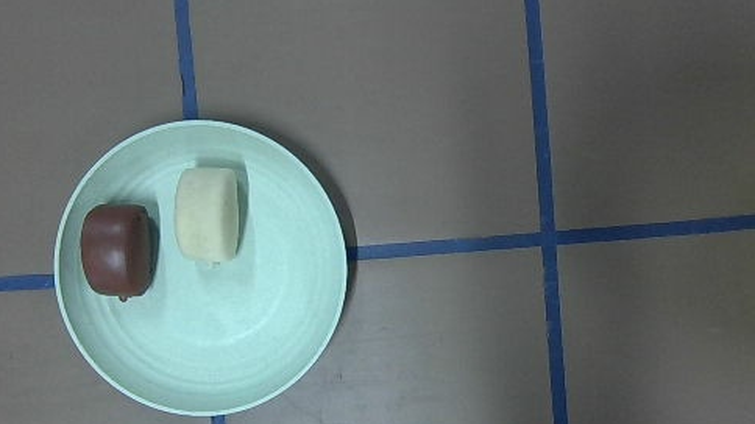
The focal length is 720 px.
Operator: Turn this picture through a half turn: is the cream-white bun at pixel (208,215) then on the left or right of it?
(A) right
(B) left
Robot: (A) right
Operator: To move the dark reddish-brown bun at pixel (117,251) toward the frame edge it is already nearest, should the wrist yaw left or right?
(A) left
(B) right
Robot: (B) right
